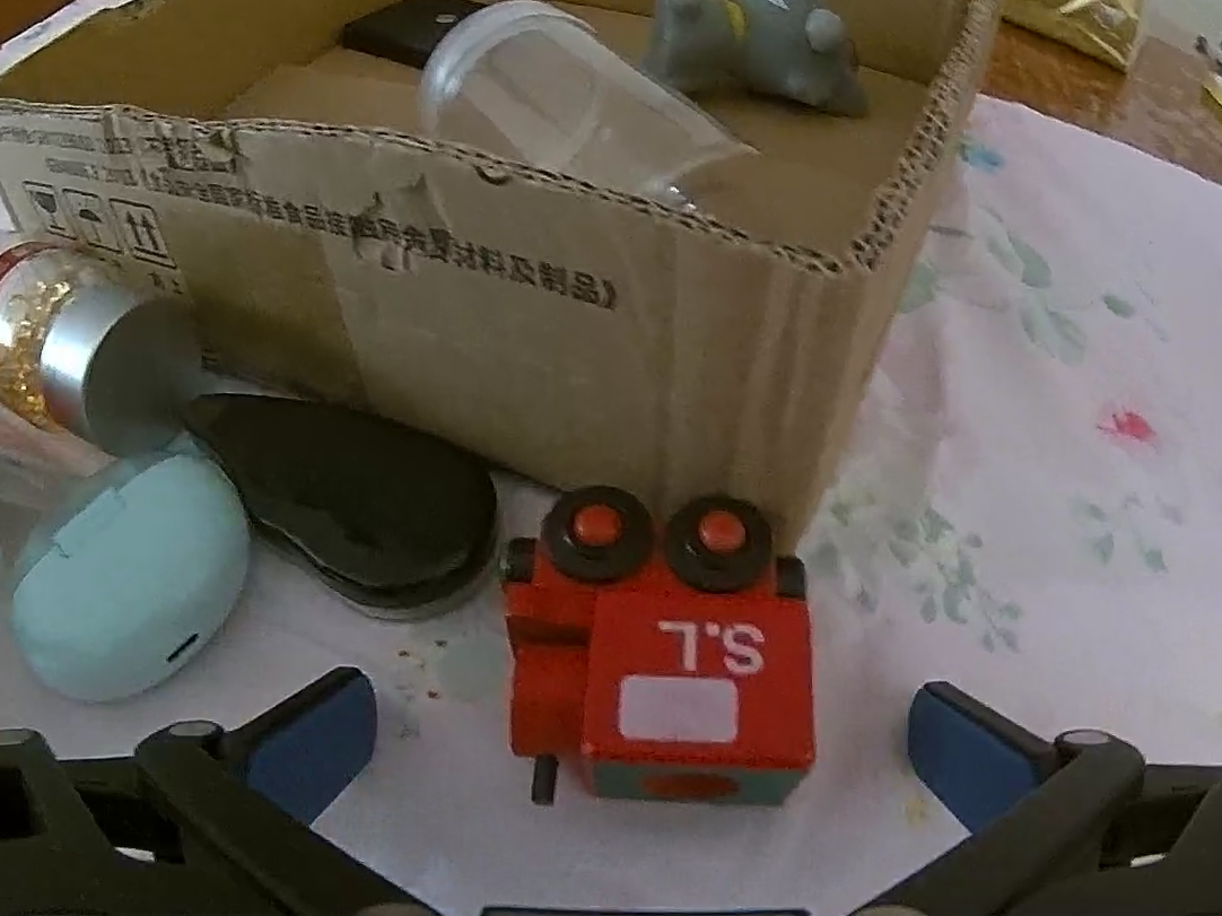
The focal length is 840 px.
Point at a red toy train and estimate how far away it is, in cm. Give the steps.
Pixel: (663, 648)
Opposite edges: (511, 645), (810, 645)
Size in the image = 810 - 511 = 299 px
Physical size ≈ 5.0 cm
Depth = focal length * physical size / size in the image = 840 * 5.0 / 299 = 14.0 cm
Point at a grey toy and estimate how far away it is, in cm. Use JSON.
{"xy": [770, 36], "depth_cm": 24.4}
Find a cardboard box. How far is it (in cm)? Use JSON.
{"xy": [563, 326], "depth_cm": 13.5}
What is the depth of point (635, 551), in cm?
14.0
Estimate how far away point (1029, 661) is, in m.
0.158
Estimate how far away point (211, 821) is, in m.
0.067
